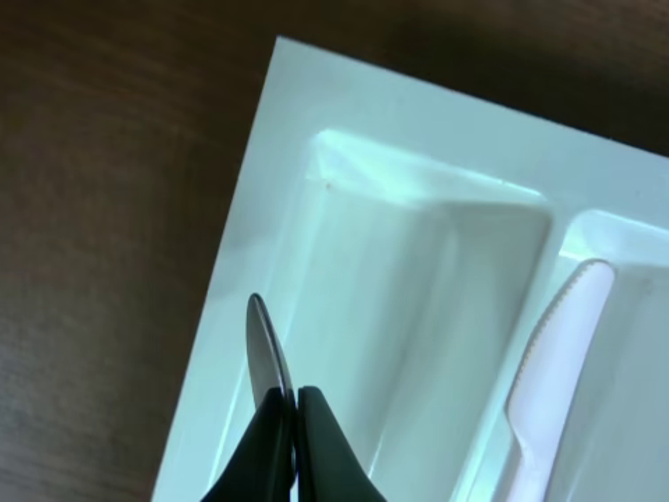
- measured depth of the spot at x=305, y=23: 17.0 cm
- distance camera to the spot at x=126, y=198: 17.3 cm
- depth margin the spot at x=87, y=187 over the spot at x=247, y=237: 4.0 cm
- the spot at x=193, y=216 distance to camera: 17.5 cm
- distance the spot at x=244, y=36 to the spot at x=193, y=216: 7.1 cm
